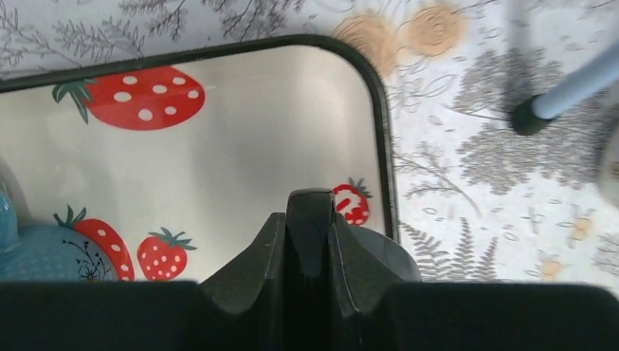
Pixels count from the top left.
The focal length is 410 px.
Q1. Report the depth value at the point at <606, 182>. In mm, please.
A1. 243 millimeters.

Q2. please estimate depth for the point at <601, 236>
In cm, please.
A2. 26.9 centimeters.

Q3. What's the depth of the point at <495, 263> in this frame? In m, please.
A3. 0.276 meters.

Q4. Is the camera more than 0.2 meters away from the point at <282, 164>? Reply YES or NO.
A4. YES.

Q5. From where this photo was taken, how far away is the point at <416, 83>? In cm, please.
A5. 23.1 centimeters.

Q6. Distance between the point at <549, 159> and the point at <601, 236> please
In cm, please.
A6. 7.2 centimeters.

